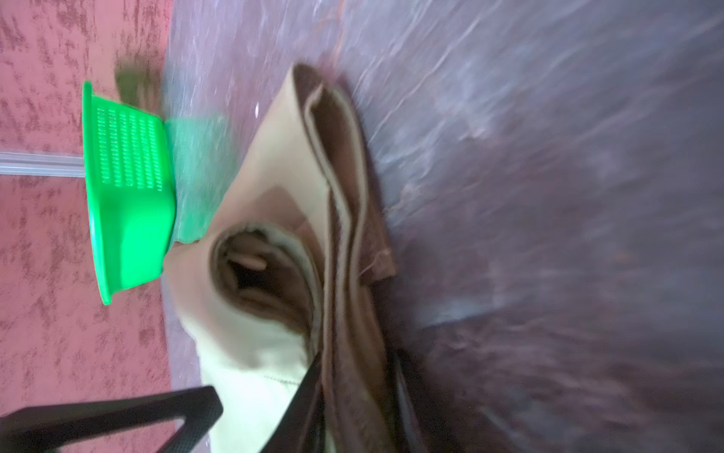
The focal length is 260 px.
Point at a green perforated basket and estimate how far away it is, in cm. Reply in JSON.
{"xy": [129, 176], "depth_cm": 37.4}
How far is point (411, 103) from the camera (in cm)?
8.7
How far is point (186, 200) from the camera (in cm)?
35.6
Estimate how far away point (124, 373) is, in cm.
58.7
